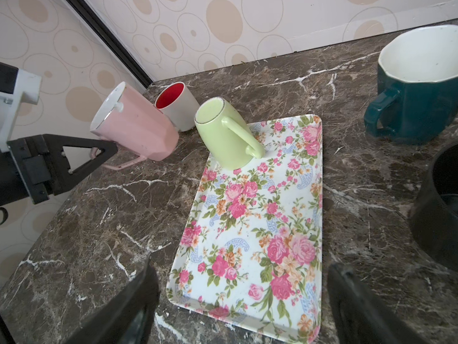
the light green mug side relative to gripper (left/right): Left
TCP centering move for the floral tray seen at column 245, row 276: Right 0.1 centimeters, down 16.6 centimeters
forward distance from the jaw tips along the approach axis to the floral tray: 11.7 centimeters
